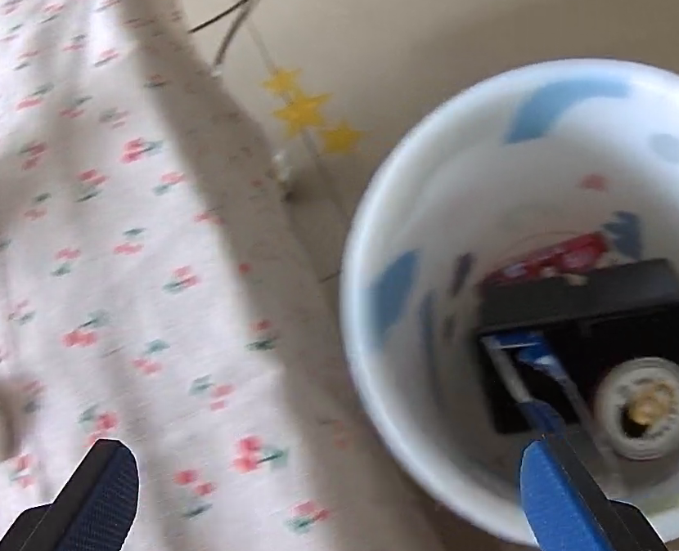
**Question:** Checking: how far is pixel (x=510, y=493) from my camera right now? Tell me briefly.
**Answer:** Roughly 0.207 metres.

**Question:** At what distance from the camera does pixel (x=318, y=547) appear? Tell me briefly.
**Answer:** It's about 0.202 metres away.

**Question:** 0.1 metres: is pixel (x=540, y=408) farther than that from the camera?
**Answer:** Yes.

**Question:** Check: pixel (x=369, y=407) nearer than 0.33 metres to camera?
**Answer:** Yes.

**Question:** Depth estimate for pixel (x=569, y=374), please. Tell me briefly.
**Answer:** The depth is 0.293 metres.

